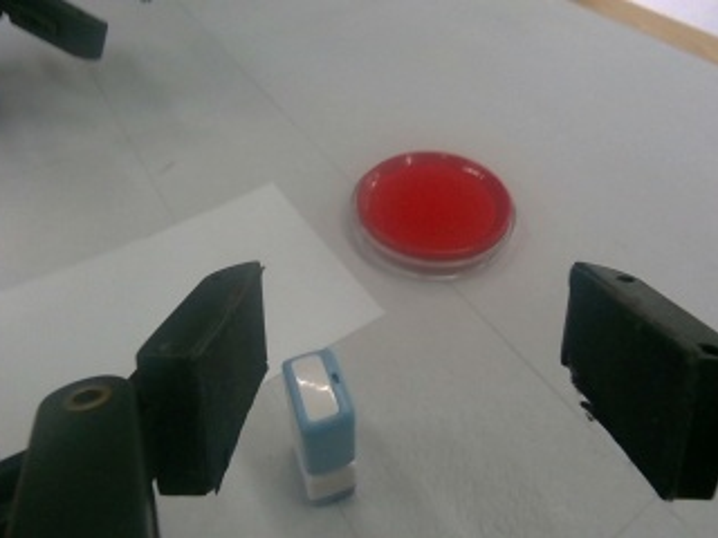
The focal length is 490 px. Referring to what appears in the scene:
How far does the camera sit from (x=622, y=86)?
33.3cm

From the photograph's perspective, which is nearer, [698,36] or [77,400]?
[77,400]

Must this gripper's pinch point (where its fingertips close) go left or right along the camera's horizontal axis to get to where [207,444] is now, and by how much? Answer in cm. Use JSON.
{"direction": "left", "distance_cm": 3.3}

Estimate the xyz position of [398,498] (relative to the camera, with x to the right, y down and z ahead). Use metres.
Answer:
(0.013, 0.078, 0.164)

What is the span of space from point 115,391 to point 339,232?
0.184m

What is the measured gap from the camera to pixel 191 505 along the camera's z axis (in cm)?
16.4

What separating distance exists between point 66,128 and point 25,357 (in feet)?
0.551

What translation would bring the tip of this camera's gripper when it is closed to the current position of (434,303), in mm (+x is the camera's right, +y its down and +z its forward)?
(22, 9, 103)

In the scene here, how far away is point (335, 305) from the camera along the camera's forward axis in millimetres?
215

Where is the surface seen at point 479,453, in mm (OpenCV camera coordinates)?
(43, 66, 172)

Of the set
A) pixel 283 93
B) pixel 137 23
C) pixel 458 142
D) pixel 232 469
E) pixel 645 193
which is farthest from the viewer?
pixel 137 23

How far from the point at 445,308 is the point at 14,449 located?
0.172 metres

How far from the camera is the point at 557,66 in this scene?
352 mm

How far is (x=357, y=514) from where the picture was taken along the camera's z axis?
0.161 m

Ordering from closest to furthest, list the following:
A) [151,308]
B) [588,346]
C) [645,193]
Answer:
[588,346] → [151,308] → [645,193]

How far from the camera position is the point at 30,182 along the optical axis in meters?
0.272

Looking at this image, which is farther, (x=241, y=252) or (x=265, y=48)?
(x=265, y=48)

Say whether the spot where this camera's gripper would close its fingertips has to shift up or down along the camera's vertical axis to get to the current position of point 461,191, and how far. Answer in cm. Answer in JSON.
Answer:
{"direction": "up", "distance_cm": 4.5}

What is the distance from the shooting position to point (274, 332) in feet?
0.680

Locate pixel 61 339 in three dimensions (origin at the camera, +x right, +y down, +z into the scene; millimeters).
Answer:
(-124, 30, 206)

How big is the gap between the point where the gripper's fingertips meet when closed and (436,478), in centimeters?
8.8

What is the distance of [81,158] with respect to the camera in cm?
28.7

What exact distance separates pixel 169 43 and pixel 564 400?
37.0 centimetres

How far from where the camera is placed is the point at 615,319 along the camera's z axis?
0.273 feet

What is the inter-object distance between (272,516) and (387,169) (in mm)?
169

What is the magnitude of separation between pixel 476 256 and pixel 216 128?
18.4cm

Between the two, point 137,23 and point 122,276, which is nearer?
point 122,276
